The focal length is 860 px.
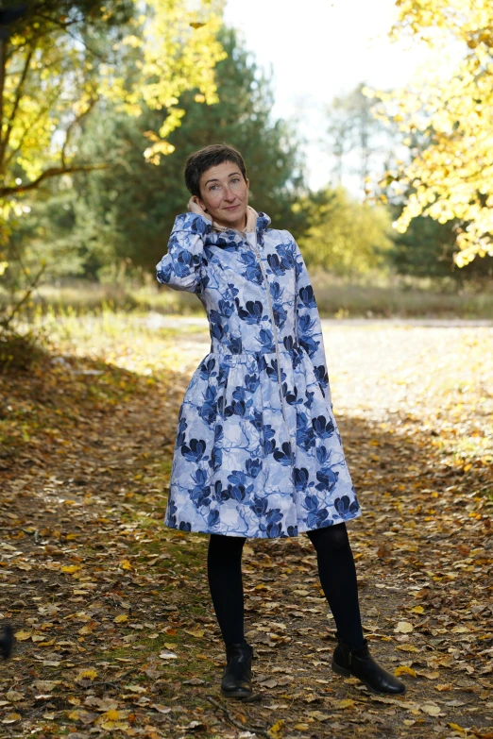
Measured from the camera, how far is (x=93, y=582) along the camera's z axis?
4344mm

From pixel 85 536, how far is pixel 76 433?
2806mm

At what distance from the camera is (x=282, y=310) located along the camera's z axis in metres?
3.13

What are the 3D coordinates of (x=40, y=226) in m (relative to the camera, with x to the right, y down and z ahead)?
(-7.58, -5.27, 31.53)

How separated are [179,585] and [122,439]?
12.4 feet

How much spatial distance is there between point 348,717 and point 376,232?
1258 inches

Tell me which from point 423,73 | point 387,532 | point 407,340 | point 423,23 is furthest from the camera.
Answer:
point 407,340

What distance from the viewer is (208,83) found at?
13.8 metres

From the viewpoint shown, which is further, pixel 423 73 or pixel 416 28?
pixel 423 73

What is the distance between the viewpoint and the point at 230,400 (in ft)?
9.90

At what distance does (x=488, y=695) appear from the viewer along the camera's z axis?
3.18 meters

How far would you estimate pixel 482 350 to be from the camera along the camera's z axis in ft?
39.7

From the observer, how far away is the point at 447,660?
352cm

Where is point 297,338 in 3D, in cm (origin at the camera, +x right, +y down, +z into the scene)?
(19, -12, 322)

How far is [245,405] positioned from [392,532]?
2.66m

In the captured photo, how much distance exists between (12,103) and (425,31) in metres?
7.29

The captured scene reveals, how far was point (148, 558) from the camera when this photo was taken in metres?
4.77

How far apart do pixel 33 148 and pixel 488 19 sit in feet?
27.7

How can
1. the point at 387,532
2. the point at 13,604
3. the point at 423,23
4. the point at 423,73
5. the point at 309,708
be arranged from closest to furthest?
the point at 309,708, the point at 13,604, the point at 387,532, the point at 423,23, the point at 423,73

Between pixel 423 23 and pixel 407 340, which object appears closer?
pixel 423 23

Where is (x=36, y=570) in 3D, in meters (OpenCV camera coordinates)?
(-1.10, 1.05, 4.48)

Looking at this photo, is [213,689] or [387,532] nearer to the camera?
[213,689]

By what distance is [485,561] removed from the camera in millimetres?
4598
